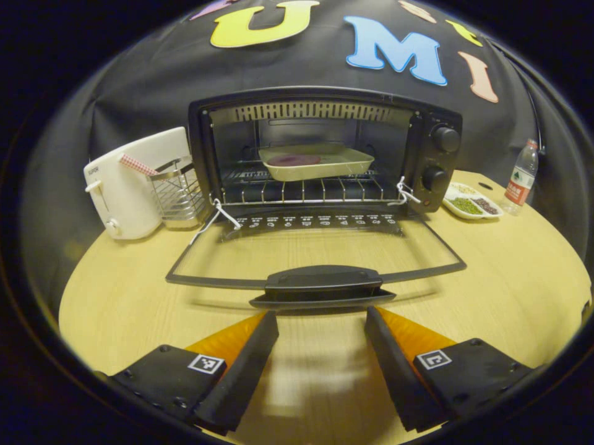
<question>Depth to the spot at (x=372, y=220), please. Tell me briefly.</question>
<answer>10.5 inches.</answer>
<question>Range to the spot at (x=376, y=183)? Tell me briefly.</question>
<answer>Around 12.1 inches.</answer>
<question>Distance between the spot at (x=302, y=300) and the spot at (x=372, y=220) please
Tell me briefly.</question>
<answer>I'd say 6.8 inches.</answer>
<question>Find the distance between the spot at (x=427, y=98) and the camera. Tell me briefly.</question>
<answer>It's roughly 15.2 inches from the lens.</answer>
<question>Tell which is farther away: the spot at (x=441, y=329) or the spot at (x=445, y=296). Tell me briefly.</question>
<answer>I think the spot at (x=445, y=296).</answer>
